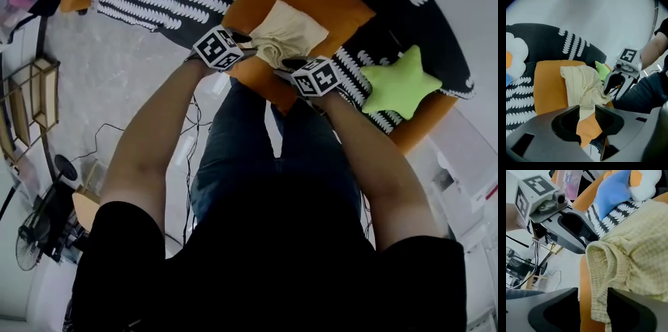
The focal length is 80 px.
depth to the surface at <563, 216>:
16 cm
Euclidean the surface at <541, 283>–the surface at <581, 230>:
228 cm
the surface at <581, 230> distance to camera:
19 cm
